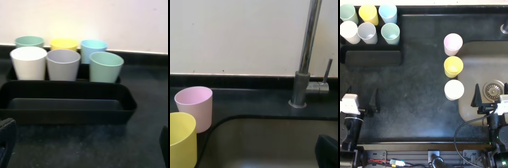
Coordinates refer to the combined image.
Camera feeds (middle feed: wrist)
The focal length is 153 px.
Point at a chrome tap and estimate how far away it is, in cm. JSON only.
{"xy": [307, 56], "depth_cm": 37.2}
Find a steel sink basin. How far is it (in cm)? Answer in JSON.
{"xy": [279, 140], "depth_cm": 34.7}
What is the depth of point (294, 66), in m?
0.498
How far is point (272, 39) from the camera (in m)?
0.463
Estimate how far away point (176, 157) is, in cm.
20.8
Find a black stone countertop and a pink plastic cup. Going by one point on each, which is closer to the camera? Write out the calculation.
Black stone countertop: pixel (251, 101), depth ≈ 44.7 cm
Pink plastic cup: pixel (194, 107), depth ≈ 28.8 cm
Depths: 28.8 < 44.7
Closer to the camera: pink plastic cup
